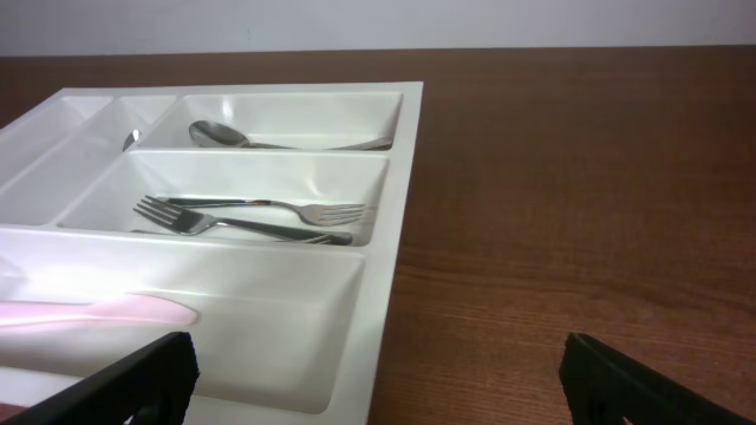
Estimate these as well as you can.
Operator: What lateral offset do the fingertips have to make up to be aligned with the metal utensil at [184, 222]? I need it in cm. A rough figure will do. Format: JSON Count left as positive.
Robot: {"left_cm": 17}
Operator: In image terms, is the metal spoon at [214, 135] left of the end effector? Format: JSON
Robot: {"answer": true}
Operator: Distance the end effector must still advance to draw even with the metal utensil at [184, 222]? I need it in cm. A rough figure will do. Format: JSON
Robot: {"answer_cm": 23}
